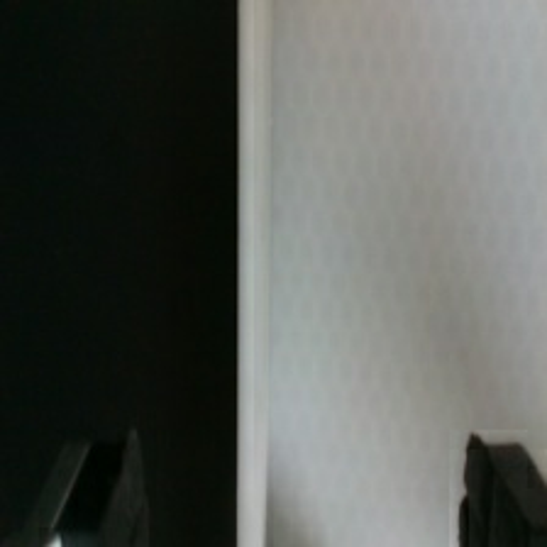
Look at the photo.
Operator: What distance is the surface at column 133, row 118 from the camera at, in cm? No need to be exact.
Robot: 13 cm
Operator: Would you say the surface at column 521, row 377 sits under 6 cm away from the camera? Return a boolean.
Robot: false
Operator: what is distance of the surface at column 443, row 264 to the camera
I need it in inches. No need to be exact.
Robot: 5 in
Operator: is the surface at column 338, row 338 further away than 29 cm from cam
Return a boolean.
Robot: false
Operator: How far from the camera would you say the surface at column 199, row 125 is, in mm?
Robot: 125 mm
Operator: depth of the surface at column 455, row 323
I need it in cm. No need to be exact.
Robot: 12 cm
